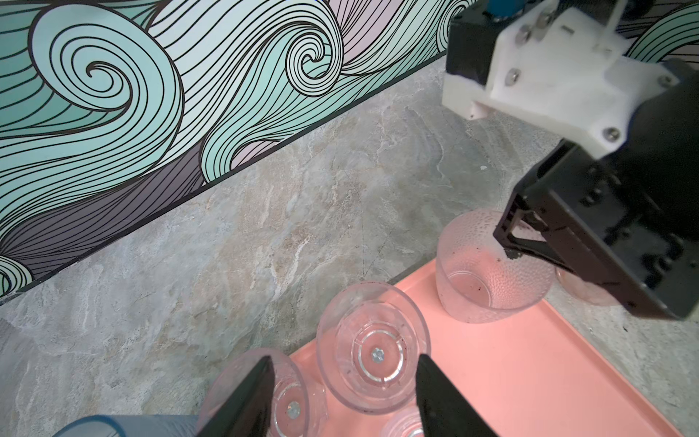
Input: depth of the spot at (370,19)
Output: 44 cm
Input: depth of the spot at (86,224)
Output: 42 cm
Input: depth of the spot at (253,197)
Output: 41 cm
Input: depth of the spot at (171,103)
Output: 38 cm
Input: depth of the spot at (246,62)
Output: 39 cm
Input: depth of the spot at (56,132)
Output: 34 cm
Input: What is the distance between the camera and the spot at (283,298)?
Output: 31 cm
